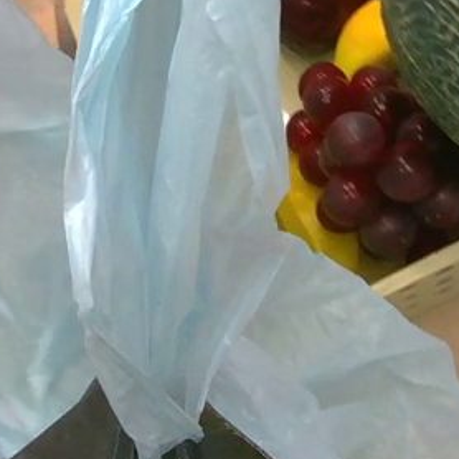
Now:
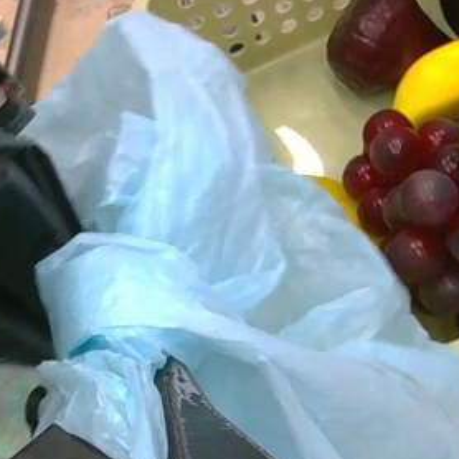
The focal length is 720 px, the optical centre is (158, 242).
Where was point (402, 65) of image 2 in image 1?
[338, 21]
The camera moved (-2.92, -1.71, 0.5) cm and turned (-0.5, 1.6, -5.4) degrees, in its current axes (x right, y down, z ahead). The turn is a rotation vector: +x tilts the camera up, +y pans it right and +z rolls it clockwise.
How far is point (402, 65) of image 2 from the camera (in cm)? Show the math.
Same point in image 1: (338, 21)
Lens distortion: small
Without the rotation = (338, 21) rotated by (0.5, -1.6, 5.4) degrees = (337, 33)
Disparity in x = 337 − 402 = -65 px
Pixels from centre = 337 − 158 = 179 px
Depth = (focal length × move right − pixels from centre × move ahead) ÷ disparity = (720 × (-2.92) − 179 × 0.5) ÷ (-65) = (-2102.4 − 89.5) ÷ (-65) = -2191.9 ÷ (-65) = 33.7 cm
